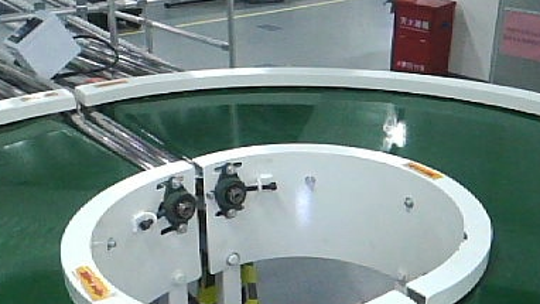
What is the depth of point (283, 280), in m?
2.383
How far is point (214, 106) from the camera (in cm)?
173.2
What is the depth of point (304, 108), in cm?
179.5
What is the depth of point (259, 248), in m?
1.373
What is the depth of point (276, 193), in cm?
133.4
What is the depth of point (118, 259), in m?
1.124
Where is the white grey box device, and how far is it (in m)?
(44, 41), 2.008 m
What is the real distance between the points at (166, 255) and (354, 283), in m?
1.251
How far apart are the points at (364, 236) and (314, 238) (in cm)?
10.5
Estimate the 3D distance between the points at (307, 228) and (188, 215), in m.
0.260
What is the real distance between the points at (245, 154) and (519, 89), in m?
0.723
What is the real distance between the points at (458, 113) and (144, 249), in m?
0.868
